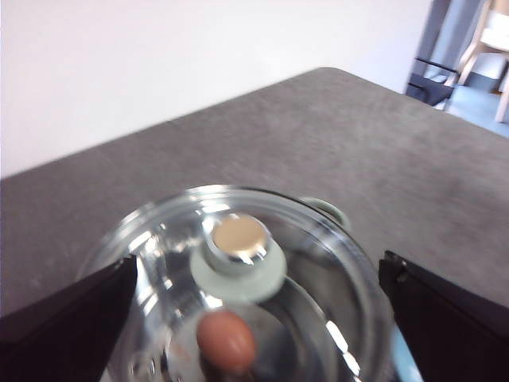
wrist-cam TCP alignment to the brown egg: left by 2.9 cm, down by 16.2 cm
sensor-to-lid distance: 25.3 cm
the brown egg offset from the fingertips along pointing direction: 13.4 cm
